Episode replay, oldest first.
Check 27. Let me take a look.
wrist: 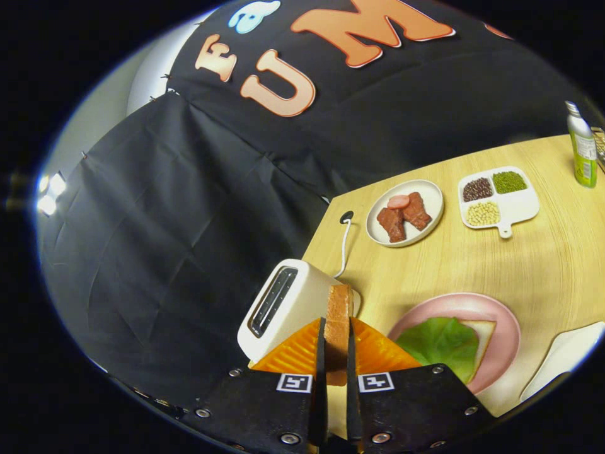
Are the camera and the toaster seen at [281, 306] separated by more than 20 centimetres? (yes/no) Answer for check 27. yes
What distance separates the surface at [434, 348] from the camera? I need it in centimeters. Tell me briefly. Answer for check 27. Maybe 18.2 centimetres.
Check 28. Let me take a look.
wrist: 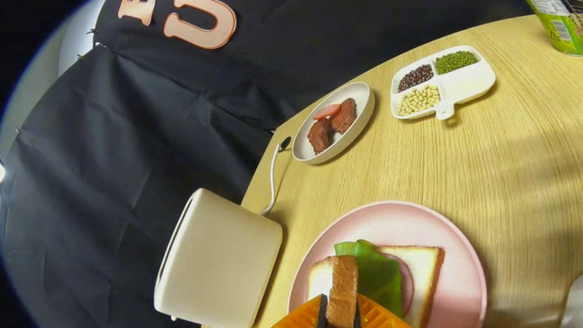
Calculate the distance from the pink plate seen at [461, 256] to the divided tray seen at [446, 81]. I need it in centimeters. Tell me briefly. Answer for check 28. It comes to 26.1 centimetres.
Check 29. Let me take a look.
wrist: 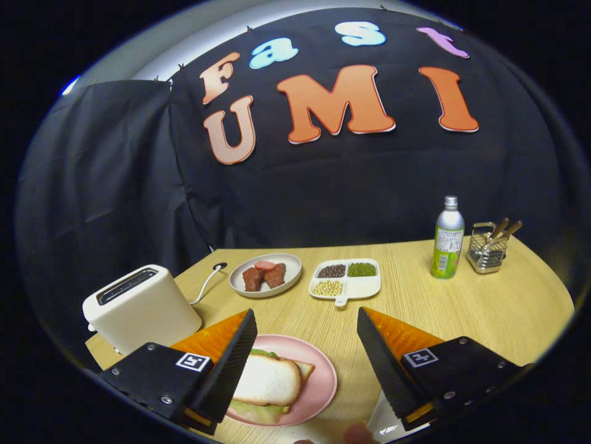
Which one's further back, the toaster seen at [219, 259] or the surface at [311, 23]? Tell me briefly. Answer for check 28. The surface at [311, 23] is the farther one.
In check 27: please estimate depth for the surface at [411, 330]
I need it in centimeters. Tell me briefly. Roughly 24.1 centimetres.
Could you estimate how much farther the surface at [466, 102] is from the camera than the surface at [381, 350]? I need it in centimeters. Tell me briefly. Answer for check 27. It's 23.2 centimetres deeper.
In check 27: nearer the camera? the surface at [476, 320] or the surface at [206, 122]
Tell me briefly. The surface at [476, 320] sits closer.
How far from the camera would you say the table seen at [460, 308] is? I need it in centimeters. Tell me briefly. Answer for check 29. About 25.1 centimetres from the camera.
